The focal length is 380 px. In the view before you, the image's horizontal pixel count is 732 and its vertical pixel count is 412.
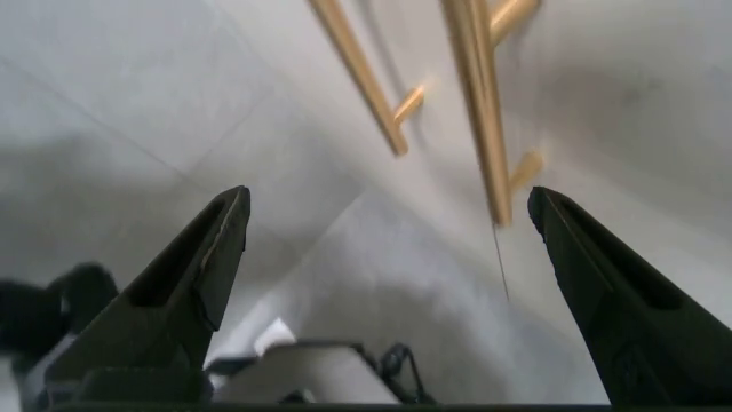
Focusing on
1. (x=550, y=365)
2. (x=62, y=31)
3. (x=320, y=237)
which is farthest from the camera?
(x=320, y=237)

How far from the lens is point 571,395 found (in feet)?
1.981

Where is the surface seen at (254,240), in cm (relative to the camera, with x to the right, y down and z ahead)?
(-23.5, 7.7, 80.0)

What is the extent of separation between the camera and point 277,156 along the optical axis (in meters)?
0.706

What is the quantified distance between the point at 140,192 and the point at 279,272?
37.8cm

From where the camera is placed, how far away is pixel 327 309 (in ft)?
2.767

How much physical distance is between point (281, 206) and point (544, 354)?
22.19 inches

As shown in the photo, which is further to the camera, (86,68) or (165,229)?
(165,229)

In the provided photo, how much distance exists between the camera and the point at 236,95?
0.593 metres

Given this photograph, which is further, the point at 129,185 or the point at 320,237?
the point at 320,237

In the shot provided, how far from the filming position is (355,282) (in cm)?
83.3

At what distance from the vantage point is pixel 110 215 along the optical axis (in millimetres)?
592

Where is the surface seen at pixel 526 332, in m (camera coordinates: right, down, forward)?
(0.287, 0.225, 0.656)

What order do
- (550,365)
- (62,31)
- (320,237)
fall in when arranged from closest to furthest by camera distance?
1. (62,31)
2. (550,365)
3. (320,237)

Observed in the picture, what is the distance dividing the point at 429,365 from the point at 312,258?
36.3 centimetres

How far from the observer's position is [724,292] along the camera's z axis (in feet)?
0.836

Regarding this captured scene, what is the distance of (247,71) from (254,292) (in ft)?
1.710

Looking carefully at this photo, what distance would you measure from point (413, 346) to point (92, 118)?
649 mm

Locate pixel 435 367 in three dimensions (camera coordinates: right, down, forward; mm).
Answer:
(133, 307, 700)

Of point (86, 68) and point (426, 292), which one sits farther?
point (426, 292)

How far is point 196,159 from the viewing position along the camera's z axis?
2.022 ft

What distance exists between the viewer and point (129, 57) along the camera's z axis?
1.587ft

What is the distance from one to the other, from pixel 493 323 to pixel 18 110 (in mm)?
767
